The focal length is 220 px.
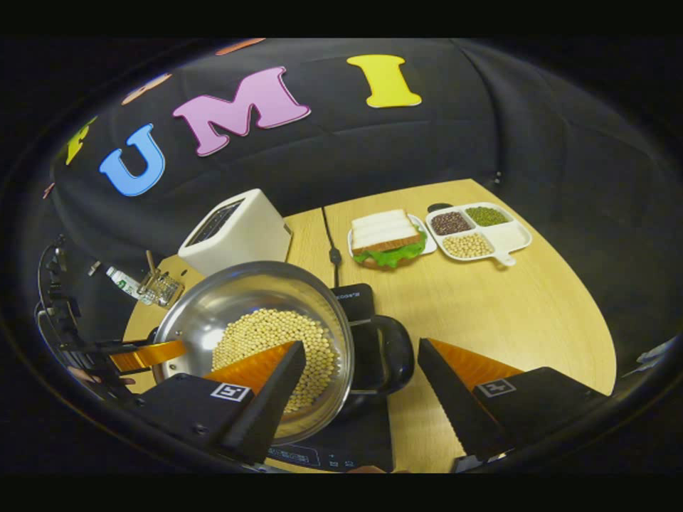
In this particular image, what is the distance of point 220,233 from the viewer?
0.265 m

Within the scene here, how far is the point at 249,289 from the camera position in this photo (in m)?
0.218

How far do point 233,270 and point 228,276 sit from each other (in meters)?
0.011

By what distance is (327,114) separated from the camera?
432mm

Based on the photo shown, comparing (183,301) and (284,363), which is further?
(183,301)

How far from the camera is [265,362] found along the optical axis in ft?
0.343

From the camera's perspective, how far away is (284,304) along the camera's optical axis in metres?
0.210

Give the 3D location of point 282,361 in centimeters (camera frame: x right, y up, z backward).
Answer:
(-3.6, -6.7, -10.6)

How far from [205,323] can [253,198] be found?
0.802 ft

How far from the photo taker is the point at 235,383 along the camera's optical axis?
0.247ft

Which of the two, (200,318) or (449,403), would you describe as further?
(200,318)

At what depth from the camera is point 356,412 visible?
0.450 feet

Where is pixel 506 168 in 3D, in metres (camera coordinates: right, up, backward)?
(0.577, 0.383, -0.517)

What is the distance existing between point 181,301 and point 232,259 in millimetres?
107

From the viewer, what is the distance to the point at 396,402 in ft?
0.480

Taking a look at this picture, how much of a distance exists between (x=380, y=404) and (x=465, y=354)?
10.0cm

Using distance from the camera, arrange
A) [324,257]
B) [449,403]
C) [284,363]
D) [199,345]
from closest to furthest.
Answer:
1. [449,403]
2. [284,363]
3. [199,345]
4. [324,257]

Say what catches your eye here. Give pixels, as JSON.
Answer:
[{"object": "sandwich plate", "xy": [389, 240]}]
